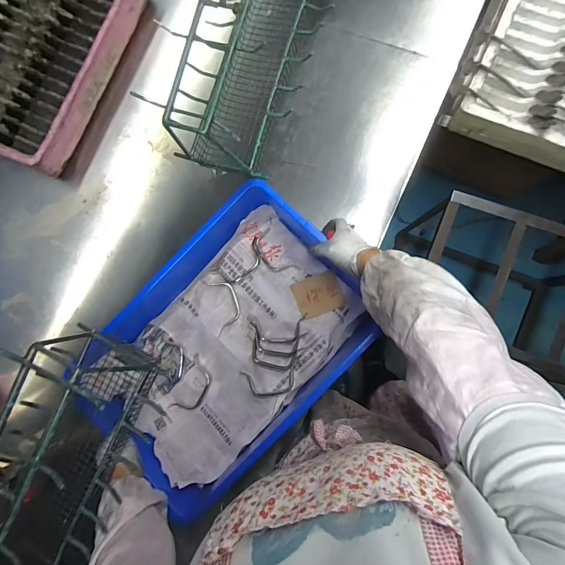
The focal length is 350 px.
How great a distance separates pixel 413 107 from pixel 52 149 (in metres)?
0.88

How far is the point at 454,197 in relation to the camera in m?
0.82

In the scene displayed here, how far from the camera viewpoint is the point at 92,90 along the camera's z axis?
870 millimetres

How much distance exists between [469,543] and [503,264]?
73.1cm

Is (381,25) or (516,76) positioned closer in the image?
(516,76)

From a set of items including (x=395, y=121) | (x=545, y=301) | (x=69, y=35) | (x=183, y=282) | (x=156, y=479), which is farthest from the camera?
(x=545, y=301)

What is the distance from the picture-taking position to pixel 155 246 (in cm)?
88.1

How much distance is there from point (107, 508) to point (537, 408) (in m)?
0.56

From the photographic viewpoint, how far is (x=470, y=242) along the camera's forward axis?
1.26 metres

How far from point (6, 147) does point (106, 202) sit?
26.9 centimetres

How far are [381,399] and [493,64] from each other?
769mm

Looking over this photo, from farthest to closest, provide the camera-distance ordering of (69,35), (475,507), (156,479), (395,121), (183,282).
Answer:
(69,35)
(395,121)
(183,282)
(156,479)
(475,507)

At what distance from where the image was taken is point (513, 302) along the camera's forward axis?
1.26 meters

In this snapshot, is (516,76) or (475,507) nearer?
(475,507)

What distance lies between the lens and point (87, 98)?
867mm

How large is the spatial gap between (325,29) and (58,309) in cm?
98.0

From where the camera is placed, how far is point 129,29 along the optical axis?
0.88 metres

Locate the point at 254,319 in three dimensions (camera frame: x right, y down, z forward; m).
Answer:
(-0.058, 0.077, 0.719)

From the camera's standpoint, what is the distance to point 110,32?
84.8cm

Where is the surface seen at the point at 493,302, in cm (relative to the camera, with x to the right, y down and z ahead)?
(47.3, 4.6, 77.9)

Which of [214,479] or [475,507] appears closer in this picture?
[475,507]

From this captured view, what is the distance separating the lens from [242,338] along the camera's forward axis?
72.9 cm

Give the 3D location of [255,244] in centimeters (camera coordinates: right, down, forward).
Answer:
(-5.8, -8.1, 74.0)
